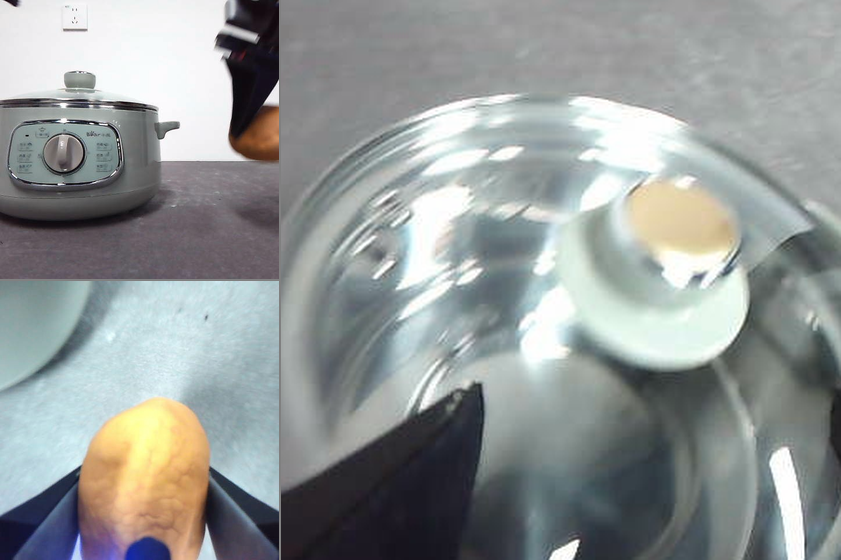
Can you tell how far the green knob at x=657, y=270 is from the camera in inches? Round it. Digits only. 9
